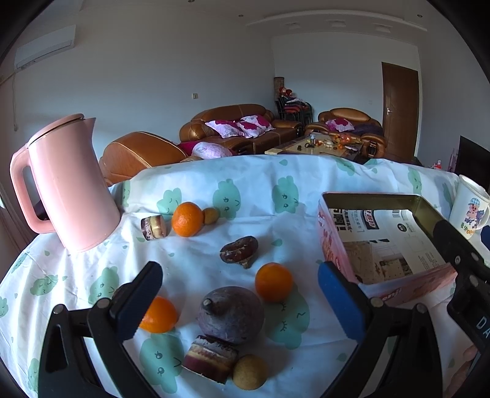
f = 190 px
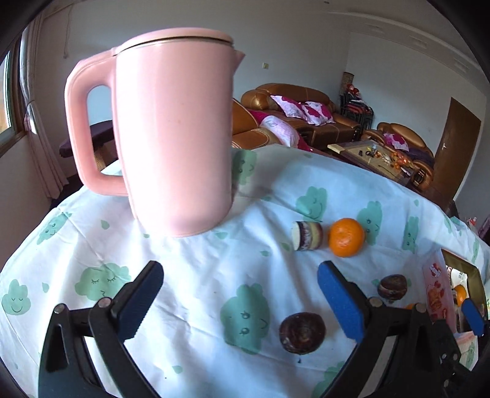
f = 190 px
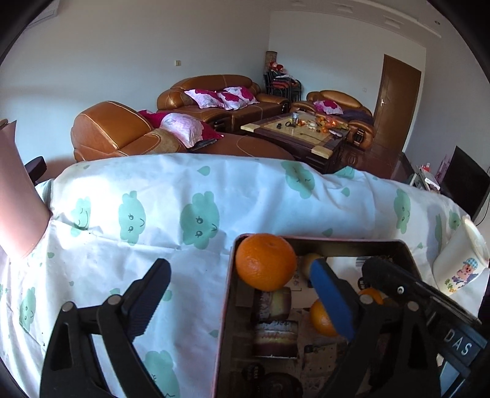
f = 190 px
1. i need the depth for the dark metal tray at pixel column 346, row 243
I'd estimate 15.9 cm.
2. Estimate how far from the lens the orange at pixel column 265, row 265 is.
The orange at pixel column 265, row 265 sits about 12.7 cm away.
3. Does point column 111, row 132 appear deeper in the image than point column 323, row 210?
yes
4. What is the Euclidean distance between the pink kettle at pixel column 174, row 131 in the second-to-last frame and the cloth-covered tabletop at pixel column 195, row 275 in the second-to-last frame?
Estimated: 13.5 cm.
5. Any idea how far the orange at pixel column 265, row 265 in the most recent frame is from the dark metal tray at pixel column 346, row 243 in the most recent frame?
~9.1 cm
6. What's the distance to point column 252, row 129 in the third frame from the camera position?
The camera is 146.6 cm from point column 252, row 129 in the third frame.
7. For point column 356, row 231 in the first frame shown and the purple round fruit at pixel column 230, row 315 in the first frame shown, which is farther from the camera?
Point column 356, row 231 in the first frame shown is more distant.
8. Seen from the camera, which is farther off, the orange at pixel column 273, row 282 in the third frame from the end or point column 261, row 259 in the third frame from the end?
Point column 261, row 259 in the third frame from the end is deeper.
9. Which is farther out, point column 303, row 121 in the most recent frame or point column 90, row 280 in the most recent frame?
Point column 303, row 121 in the most recent frame is more distant.
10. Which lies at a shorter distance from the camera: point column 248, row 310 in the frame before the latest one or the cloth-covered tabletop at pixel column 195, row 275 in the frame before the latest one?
I'd say point column 248, row 310 in the frame before the latest one.
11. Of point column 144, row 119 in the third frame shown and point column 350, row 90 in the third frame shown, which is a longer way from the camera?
Point column 350, row 90 in the third frame shown, by depth.
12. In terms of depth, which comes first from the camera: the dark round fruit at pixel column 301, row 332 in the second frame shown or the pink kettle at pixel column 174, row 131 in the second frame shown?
The dark round fruit is nearer.
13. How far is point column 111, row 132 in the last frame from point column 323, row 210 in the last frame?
107.7 cm or so.
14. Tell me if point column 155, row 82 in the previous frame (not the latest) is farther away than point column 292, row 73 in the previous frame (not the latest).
no
